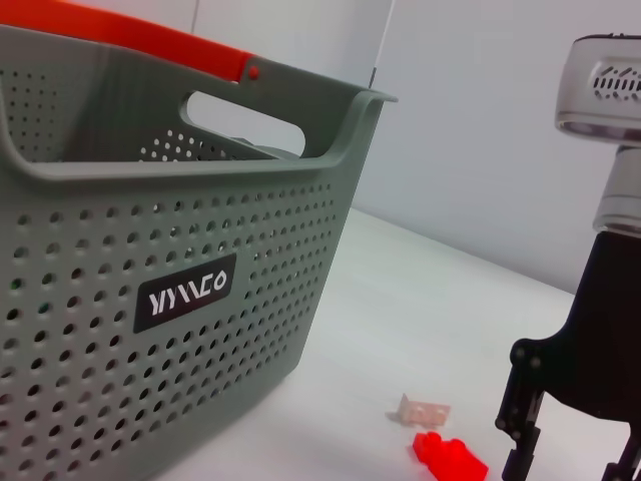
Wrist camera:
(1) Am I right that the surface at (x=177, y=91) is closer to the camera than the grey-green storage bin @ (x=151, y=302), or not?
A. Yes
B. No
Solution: B
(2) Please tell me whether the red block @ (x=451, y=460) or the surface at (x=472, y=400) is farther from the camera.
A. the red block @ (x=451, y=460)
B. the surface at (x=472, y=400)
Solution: B
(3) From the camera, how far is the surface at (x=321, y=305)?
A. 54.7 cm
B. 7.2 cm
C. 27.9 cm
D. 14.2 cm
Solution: A
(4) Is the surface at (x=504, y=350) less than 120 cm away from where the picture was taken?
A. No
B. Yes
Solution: B
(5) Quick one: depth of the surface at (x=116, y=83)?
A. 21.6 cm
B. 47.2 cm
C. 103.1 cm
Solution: B
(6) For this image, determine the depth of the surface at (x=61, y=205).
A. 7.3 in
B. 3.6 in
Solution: A
